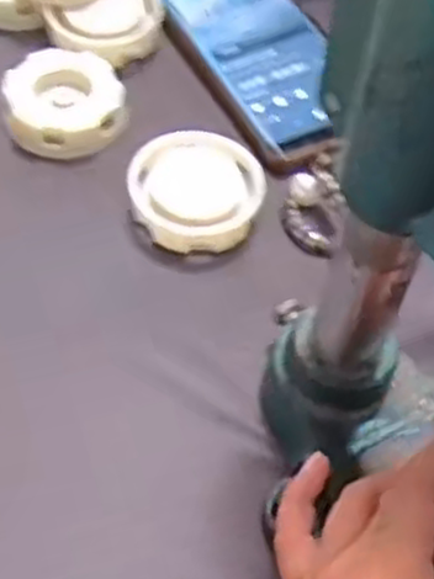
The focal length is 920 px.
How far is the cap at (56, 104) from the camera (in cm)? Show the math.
Endpoints: (3, 104), (126, 104)
True size ≈ 6.5 cm
Size in the image = 126 - 3 = 123 px
Depth = focal length * true size / size in the image = 920 * 6.5 / 123 = 48.6 cm
